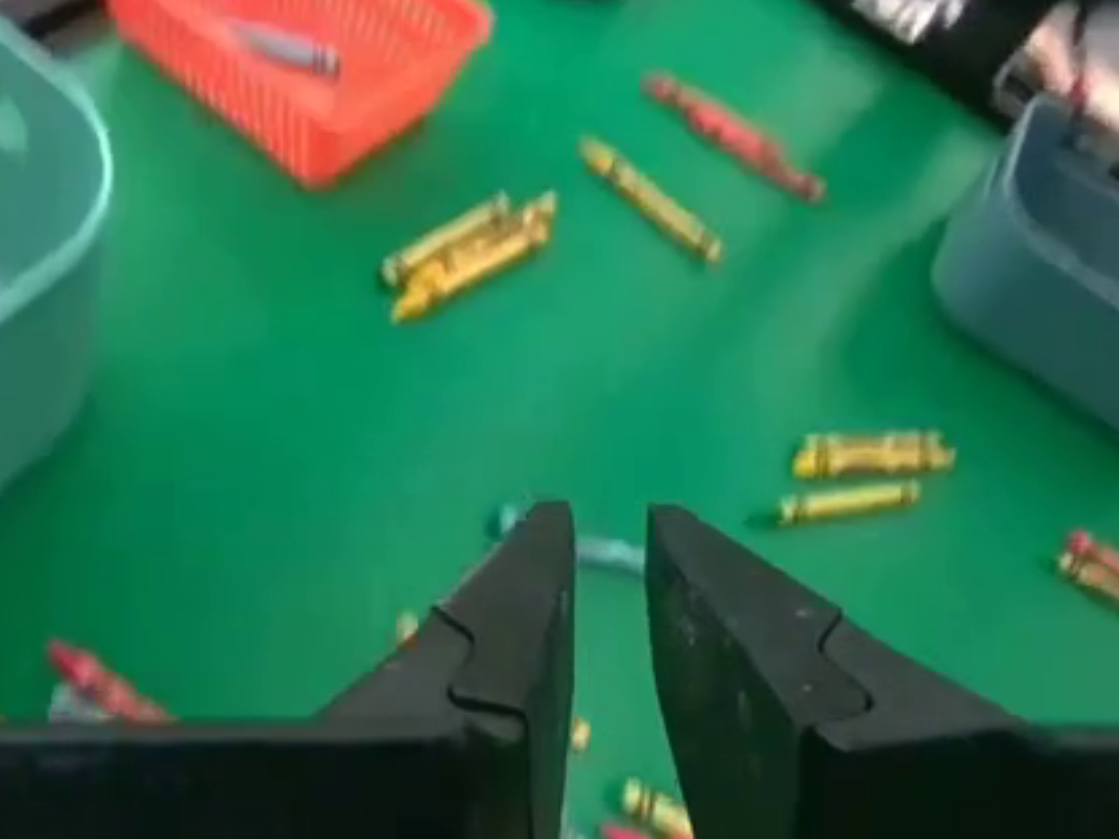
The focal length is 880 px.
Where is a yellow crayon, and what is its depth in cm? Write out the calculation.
Location: (613, 168)
Endpoints: (582, 144), (718, 255)
Span in pixels = √((718 − 582)² + (255 − 144)²) = 176 px
True span ≈ 9.3 cm
Distance from the camera = focal length × true span ÷ span in pixels = 880 × 9.3 ÷ 176 = 46.5 cm
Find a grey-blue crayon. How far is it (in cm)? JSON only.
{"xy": [289, 47], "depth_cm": 42.5}
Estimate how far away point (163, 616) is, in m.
0.29
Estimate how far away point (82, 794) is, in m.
0.04
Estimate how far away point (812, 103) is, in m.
0.55
